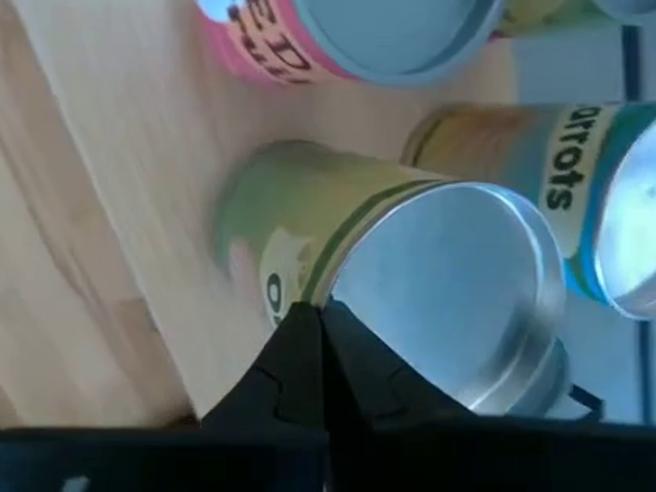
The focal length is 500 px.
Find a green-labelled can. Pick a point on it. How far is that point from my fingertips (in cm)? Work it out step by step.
Where the fingertips would meet: at (303, 324), depth: about 10.9 cm
Green-labelled can: at (350, 228), depth: about 11.2 cm
Forward = object depth - fingertip depth = 11.2 - 10.9 = 0.3 cm
Right of the fingertips: about 1.1 cm
Down from the fingertips: about -2.1 cm
Total distance = sqrt(forward^2 + right^2 + down^2) = sqrt(0.3^2 + 1.1^2 + (-2.1)^2) = 2.4 cm
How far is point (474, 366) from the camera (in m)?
0.14
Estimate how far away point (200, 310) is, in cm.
20.7
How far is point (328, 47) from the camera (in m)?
0.12
